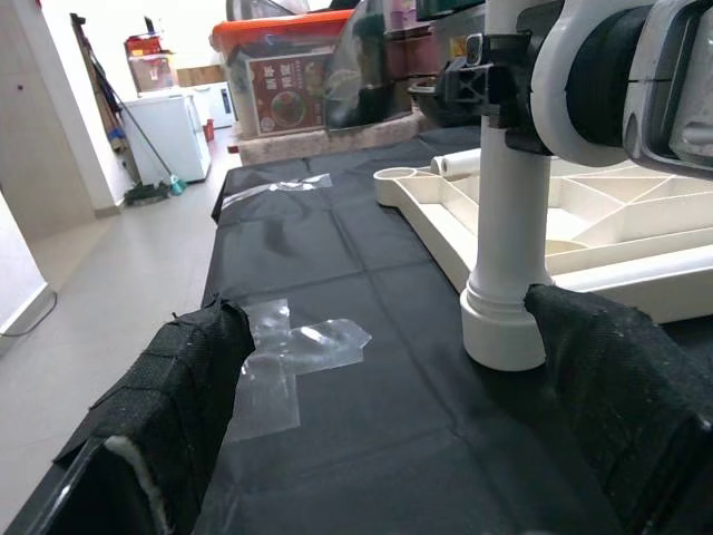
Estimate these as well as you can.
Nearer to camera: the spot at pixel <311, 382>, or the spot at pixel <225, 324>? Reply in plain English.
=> Between the spot at pixel <225, 324> and the spot at pixel <311, 382>, the nearer to the camera turns out to be the spot at pixel <225, 324>.
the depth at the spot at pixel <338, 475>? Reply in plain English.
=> Measured from the camera, the spot at pixel <338, 475> is 21.8 cm away.
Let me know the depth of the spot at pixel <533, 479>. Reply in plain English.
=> The spot at pixel <533, 479> lies at roughly 20.3 cm from the camera.
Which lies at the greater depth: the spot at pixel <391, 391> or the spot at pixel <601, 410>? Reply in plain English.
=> Looking at the spot at pixel <391, 391> and the spot at pixel <601, 410>, the one further back is the spot at pixel <391, 391>.
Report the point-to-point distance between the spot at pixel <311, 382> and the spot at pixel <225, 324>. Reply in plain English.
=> Measured in 3D, the distance from the spot at pixel <311, 382> to the spot at pixel <225, 324> is 20.0 cm.
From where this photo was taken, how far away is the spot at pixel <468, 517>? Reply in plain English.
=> The camera is separated from the spot at pixel <468, 517> by 19.0 cm.
